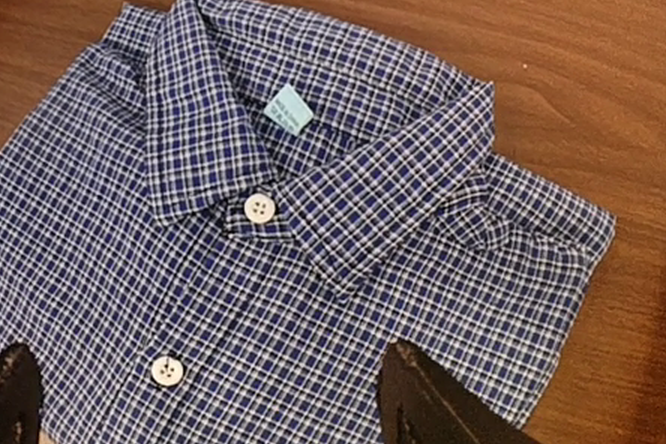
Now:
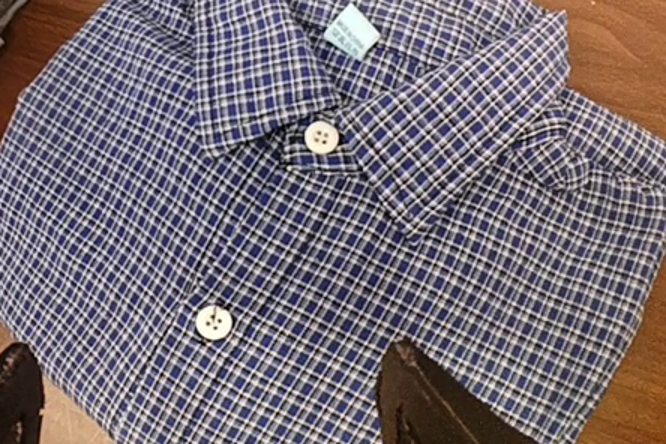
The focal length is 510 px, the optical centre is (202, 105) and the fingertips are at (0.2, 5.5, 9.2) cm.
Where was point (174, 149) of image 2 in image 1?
[129, 217]
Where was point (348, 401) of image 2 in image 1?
[287, 437]
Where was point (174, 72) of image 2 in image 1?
[128, 146]
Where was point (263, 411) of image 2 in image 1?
out of view
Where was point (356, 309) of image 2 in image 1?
[291, 359]
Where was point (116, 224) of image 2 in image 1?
[79, 282]
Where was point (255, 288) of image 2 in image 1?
[202, 341]
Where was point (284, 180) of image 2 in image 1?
[226, 247]
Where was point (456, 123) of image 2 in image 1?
[382, 195]
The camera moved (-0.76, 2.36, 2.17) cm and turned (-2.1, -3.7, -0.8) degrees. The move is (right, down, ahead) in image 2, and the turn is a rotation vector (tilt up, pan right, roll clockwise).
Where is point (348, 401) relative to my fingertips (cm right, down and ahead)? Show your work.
In image 1: (287, 437)
Lens distortion: too large to triangulate
Depth: about 15.0 cm
Right of the camera: about 5.0 cm
Down from the camera: about 10.2 cm
From the fingertips = (right, down, depth) - fingertips = (5.0, 10.2, 15.0) - (0.2, 5.5, 9.2) = (4.8, 4.7, 5.8) cm
If I closed now, would that point be between the fingertips? no
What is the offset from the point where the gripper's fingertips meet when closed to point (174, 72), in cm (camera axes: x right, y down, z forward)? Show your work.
In image 1: (128, 146)
Lens distortion: small
Corrected for the turn = (128, 146) rotated by (2.1, 3.7, 0.8) degrees = (161, 126)
Shift in y = 126 - 72 = 54 px
Pixels from centre = 126 - 105 = 21 px
Depth = (focal length * move down - pixels from centre * move ahead) / shift = (510 * 2.36 - 21 * 2.17) / 54 = (1203.6 - 45.57) / 54 = 1158.03 / 54 = 21.4 cm
Right of the camera = (x - centre x) * depth / focal length = (174 - 202) * 21.4 / 510 = -1.2 cm
Down from the camera = (y - centre y) * depth / focal length = (72 - 105) * 21.4 / 510 = -1.4 cm
From the fingertips = (right, down, depth) - fingertips = (-1.2, -1.4, 21.4) - (0.2, 5.5, 9.2) = (-1.4, -6.9, 12.2) cm
If I closed now, would that point be between the fingertips? no
